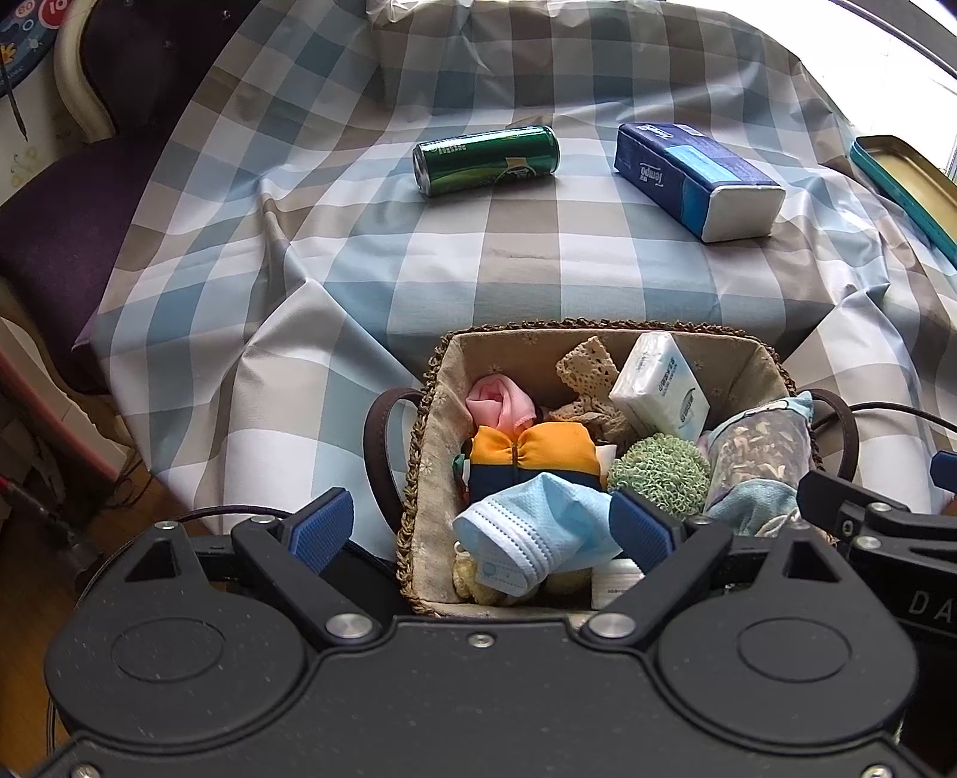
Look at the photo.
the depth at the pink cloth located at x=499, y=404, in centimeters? 29.1 cm
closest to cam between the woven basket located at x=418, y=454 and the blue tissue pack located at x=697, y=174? the woven basket
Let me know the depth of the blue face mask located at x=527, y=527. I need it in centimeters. 18.4 cm
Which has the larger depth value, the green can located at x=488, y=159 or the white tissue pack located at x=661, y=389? the green can
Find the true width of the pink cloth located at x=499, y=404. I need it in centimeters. 3.9 cm
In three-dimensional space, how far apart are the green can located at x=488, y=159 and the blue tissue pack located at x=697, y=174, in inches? 7.8 in
